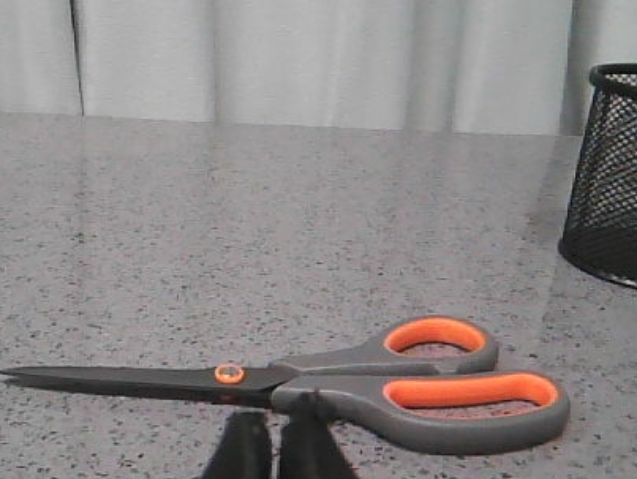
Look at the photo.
Q1. Between point x=309, y=386 and point x=40, y=56, which is nearer the lens? Answer in a sentence.
A1. The nearer one is point x=309, y=386.

Q2. Tell me if point x=312, y=114 is nearer to the camera than 100 cm.
A2. yes

Q3. How far away from the viewer does point x=234, y=109 sit? Tell me briefly.
A3. Roughly 65.5 cm.

Q4. distance from point x=40, y=56 to point x=309, y=386? Answer in a sentence.
A4. That's roughly 42.8 cm.

Q5. Does point x=462, y=76 lie farther from the camera than point x=528, y=310?
A5. yes

Q6. Could you estimate how far point x=418, y=459 is from the camera? Answer in a sentence.
A6. I'd say 25.8 cm.

Q7. Give an estimate of the distance between point x=418, y=459 and point x=528, y=310. Answer in a sentence.
A7. That's roughly 13.0 cm.

